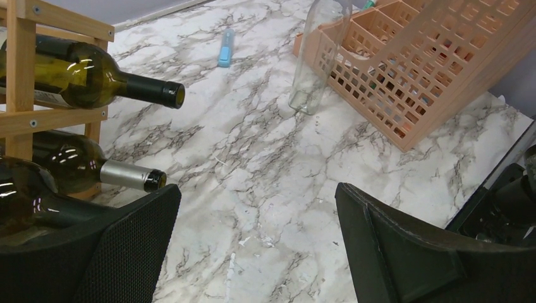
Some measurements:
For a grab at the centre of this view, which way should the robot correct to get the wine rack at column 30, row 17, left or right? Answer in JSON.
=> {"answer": "left"}
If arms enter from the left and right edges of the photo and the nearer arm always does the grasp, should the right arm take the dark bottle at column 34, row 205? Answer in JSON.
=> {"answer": "no"}
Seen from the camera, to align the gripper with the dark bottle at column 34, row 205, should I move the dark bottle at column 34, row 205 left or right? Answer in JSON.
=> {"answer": "right"}
